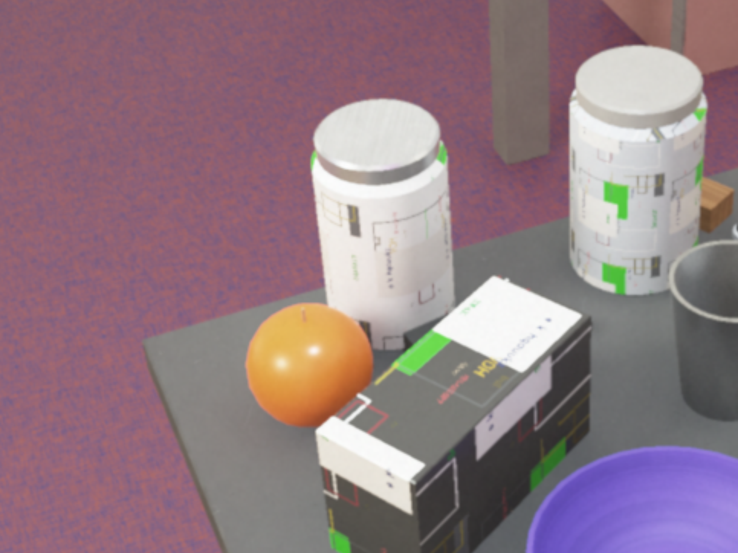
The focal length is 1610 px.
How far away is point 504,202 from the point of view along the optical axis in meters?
2.310

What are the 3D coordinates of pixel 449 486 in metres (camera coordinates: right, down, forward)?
(0.044, 0.114, 0.876)

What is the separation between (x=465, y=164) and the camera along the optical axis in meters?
2.391

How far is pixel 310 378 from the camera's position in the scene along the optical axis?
974 mm

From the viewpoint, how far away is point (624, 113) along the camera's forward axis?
1.004m

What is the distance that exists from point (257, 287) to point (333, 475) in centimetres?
131.5

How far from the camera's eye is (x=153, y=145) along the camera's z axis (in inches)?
98.01

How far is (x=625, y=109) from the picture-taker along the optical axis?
1004mm

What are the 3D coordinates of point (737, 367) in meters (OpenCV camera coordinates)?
(0.221, 0.055, 0.958)

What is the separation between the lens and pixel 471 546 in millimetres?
924

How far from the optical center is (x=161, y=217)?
2.342m

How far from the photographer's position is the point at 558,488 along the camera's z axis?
2.976 feet

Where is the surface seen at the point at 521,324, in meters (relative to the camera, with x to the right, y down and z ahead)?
(0.089, 0.028, 0.936)
